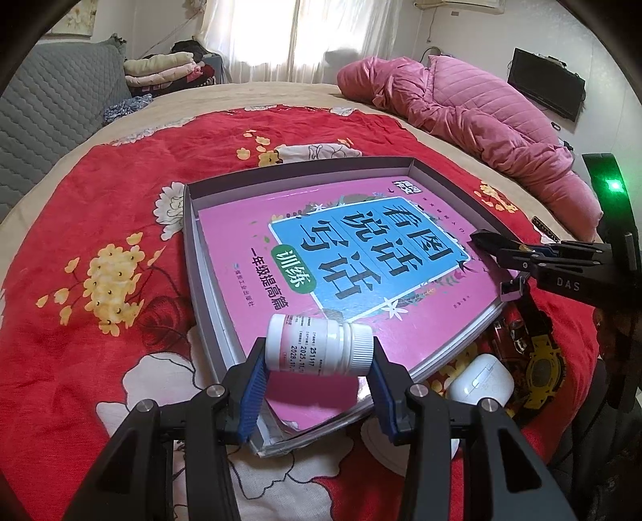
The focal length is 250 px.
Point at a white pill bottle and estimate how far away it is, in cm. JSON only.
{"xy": [299, 344], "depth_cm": 10.2}
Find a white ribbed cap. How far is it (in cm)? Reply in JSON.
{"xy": [362, 344], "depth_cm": 10.2}
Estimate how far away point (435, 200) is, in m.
0.28
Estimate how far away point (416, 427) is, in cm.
6.4
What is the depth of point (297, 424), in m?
0.11
